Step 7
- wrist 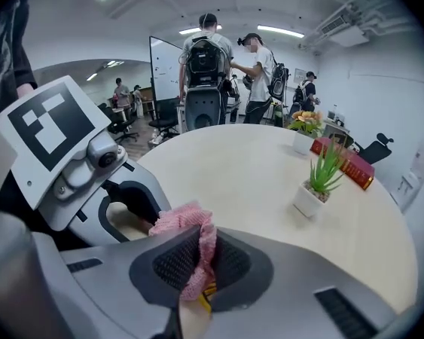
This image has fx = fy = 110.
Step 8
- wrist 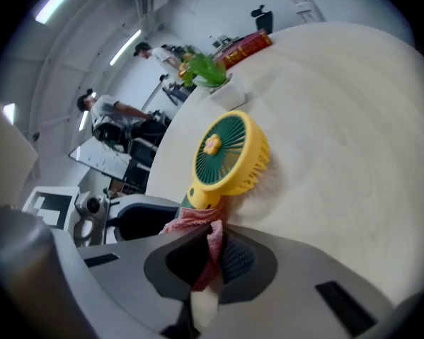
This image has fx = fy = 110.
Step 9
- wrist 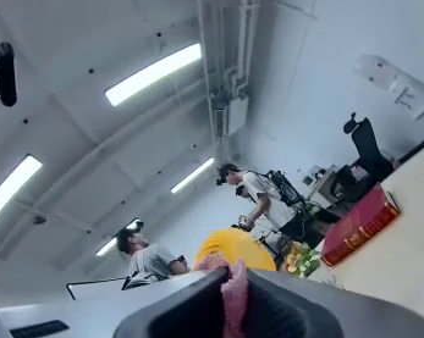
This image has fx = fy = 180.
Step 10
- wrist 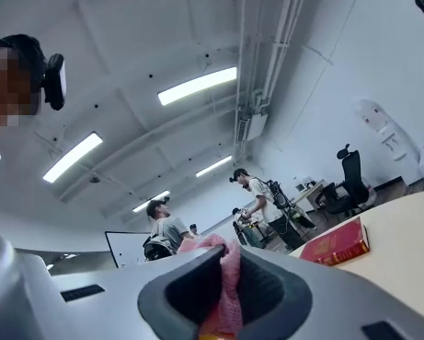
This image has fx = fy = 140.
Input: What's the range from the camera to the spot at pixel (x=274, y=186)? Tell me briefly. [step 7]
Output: About 0.225 m from the camera.
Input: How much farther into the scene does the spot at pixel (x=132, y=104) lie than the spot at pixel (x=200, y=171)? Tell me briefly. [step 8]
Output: 2.958 m more distance.
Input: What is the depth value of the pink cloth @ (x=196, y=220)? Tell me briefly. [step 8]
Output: 0.105 m, roughly.
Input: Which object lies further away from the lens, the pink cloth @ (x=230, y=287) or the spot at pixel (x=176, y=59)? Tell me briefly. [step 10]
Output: the spot at pixel (x=176, y=59)
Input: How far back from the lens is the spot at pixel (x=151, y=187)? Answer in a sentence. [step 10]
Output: It's about 4.344 m away.
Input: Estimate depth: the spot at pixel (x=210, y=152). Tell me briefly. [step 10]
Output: Somewhere near 4.563 m.
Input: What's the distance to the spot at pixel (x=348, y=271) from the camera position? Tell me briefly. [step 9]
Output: Roughly 0.361 m.
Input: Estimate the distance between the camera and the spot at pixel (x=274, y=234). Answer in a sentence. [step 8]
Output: The camera is 0.070 m from the spot at pixel (x=274, y=234).
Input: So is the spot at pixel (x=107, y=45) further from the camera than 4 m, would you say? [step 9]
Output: No
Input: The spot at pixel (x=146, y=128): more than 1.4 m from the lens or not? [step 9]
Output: Yes
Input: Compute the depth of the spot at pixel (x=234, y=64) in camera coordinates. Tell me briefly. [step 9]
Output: 2.980 m.
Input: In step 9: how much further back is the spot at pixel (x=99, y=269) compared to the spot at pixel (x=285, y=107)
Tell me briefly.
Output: 1.180 m farther.
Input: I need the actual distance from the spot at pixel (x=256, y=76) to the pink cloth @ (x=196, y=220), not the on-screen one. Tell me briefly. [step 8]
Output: About 0.287 m apart.
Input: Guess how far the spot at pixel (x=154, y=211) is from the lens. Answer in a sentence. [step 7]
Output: It's 0.123 m away.
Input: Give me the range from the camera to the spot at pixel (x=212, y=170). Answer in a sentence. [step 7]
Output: The camera is 0.267 m from the spot at pixel (x=212, y=170).
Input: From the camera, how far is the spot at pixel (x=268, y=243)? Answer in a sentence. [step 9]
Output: It's roughly 4.443 m from the lens.
